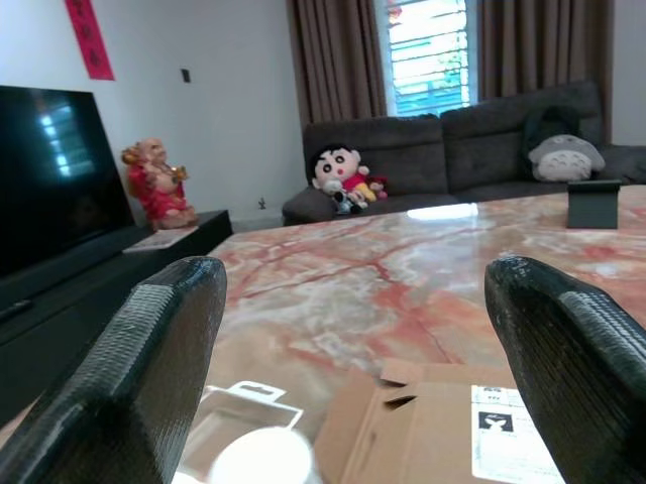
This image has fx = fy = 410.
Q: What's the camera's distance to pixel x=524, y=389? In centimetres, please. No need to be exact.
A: Approx. 9 centimetres.
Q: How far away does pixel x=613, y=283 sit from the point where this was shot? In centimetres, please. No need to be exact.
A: Approx. 47 centimetres.
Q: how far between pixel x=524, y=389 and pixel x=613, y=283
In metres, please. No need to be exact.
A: Approx. 0.49 metres.
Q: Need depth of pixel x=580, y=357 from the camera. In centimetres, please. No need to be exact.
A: Approx. 6 centimetres.
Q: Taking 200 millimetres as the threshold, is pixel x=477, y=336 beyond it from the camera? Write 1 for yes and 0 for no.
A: 1
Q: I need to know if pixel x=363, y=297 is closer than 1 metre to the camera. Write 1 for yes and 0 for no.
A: 1
